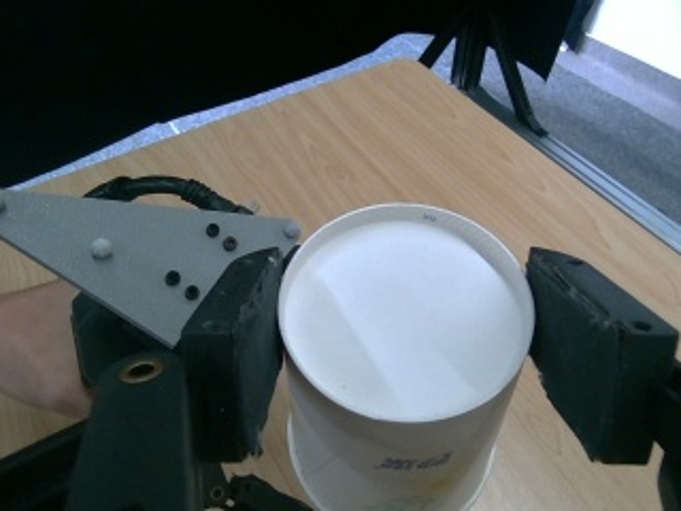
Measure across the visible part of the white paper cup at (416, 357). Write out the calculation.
True span ≈ 4.2 cm
Opposite edges: (290, 357), (524, 357)
Span in the image = 524 − 290 = 234 px
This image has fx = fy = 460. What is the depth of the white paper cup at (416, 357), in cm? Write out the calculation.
Depth = focal length × true span ÷ span in the image = 460 × 4.2 ÷ 234 = 8.3 cm
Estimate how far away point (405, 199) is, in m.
0.458
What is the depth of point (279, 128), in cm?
53.0
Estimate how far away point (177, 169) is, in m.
0.490
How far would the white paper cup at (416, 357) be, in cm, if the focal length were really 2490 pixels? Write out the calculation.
Depth = focal length × true span ÷ span in the image = 2490 × 4.2 ÷ 234 = 44.7 cm
